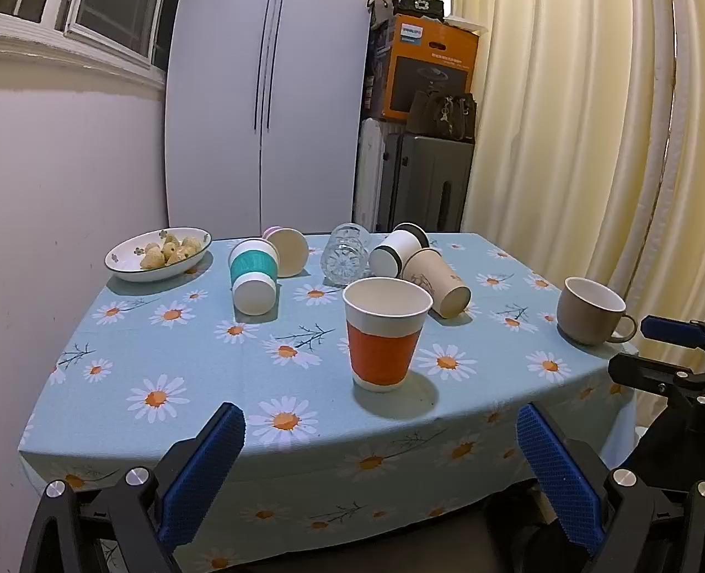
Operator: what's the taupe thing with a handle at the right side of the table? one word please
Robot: mug
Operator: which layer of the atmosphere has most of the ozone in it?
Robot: the stratosphere
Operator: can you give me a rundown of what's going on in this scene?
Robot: a table covered with a light blue daisy-print cloth holds several cups, some standing and some lying on their sides, plus a bowl of small pale yellow round items. behind it there's a tall pale cabinet, some stacked boxes and bags, and cream curtains on the right. a gripper with blue pads reaches in from the bottom of the view.
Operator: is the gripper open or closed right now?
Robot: the gripper is open, with its blue-padded fingers spread apart.
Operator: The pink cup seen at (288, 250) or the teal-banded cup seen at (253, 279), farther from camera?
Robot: Probably the pink cup.
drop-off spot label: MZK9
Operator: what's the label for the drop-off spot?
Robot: the drop-off spot is labelled MZK9.
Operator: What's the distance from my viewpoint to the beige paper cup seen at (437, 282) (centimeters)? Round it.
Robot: I'd say 43 cm.
